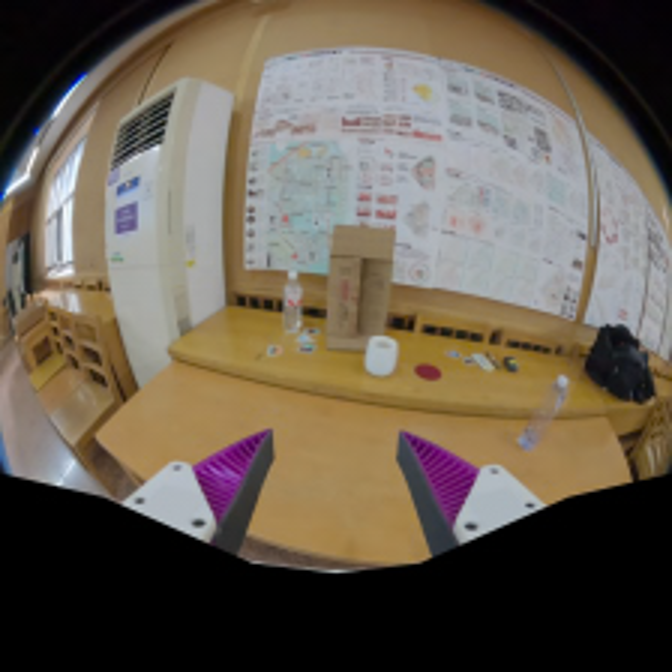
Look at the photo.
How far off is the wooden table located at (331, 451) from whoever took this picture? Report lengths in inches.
~22.1in

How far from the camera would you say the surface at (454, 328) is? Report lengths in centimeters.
~107.4cm

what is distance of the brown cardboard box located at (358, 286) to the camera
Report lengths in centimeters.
~87.8cm

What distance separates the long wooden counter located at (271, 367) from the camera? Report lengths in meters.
~0.771m

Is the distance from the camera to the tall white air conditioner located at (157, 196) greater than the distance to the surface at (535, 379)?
No

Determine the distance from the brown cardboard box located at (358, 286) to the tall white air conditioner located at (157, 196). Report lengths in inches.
~31.7in

